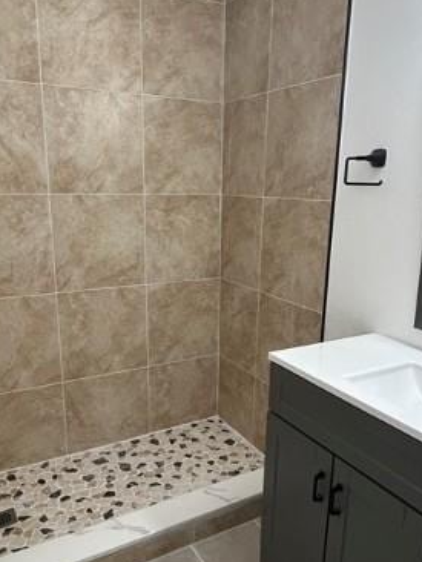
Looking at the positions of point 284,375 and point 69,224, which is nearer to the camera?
point 284,375

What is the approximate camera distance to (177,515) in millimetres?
1804

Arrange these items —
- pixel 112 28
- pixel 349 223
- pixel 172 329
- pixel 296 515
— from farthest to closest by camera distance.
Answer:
pixel 172 329, pixel 112 28, pixel 349 223, pixel 296 515

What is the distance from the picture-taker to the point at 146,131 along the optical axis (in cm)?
218

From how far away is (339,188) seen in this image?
5.70 ft

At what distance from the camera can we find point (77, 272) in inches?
85.0

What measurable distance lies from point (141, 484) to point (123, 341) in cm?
68

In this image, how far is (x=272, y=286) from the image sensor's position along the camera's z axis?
2.11 metres

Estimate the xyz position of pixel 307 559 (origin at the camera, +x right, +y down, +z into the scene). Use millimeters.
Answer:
(291, 846, 1365)

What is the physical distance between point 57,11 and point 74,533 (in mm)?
2033

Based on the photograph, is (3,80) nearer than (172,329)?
Yes

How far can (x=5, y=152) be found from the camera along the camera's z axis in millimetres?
1929

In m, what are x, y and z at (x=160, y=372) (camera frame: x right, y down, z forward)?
(-0.27, 0.49, 2.44)

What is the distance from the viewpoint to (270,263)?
2102 mm

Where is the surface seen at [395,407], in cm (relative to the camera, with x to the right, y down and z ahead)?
(44, 31, 111)

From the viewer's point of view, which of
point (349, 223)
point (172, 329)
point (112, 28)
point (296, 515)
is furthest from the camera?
point (172, 329)

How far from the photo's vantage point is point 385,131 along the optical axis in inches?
61.3

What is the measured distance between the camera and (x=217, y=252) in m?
2.45

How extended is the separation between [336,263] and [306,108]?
61 cm

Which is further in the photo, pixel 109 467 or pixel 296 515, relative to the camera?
pixel 109 467

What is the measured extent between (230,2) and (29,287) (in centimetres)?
157

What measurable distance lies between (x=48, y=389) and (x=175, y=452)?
694mm

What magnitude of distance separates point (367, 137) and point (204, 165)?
0.91m
